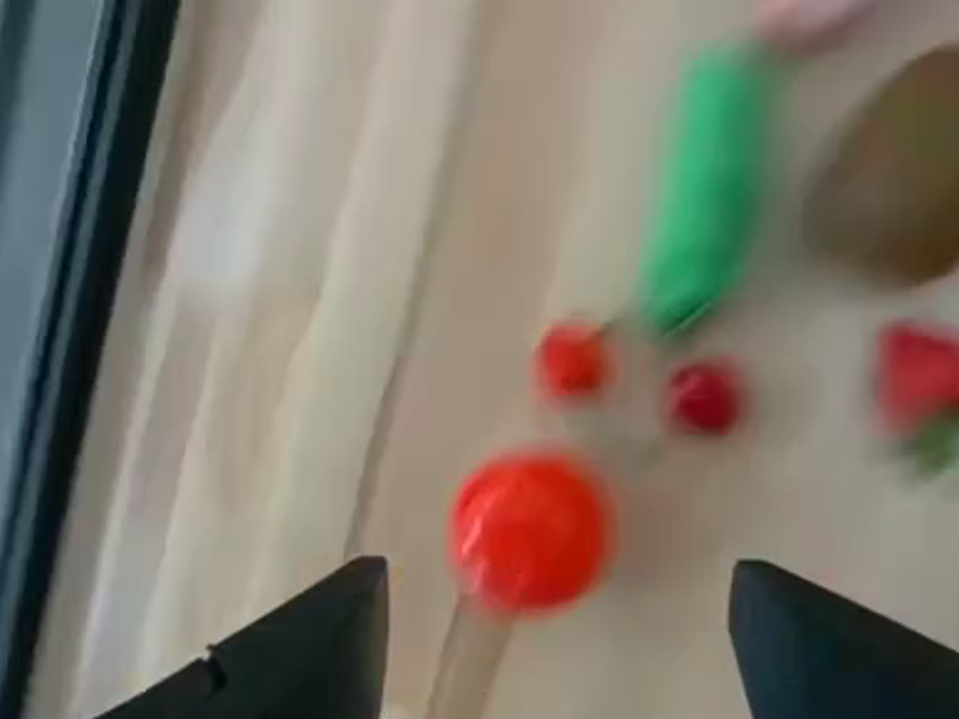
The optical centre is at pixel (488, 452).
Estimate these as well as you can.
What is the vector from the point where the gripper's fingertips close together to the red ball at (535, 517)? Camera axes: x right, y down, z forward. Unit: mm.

(4, 1, 140)

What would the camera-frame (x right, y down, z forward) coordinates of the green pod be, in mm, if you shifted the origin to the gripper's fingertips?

(58, -111, 130)

